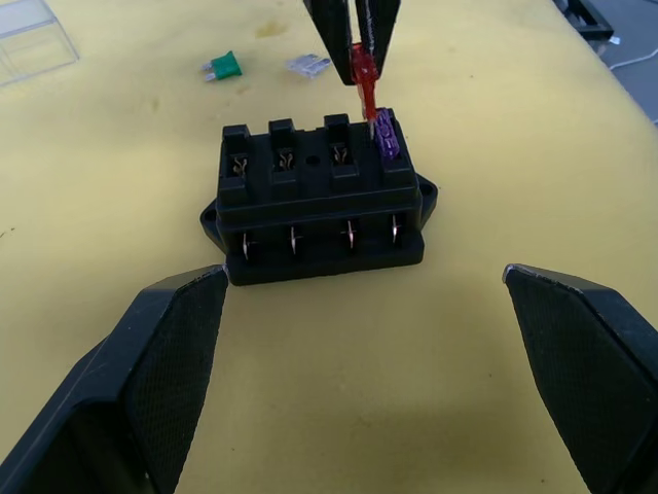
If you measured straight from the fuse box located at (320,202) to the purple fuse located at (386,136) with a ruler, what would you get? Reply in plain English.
1.1 in
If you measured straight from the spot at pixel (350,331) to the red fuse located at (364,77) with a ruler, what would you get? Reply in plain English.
2.8 in
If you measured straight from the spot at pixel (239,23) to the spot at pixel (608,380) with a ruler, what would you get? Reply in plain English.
9.6 in
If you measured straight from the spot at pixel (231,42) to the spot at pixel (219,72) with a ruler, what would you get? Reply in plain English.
1.4 in
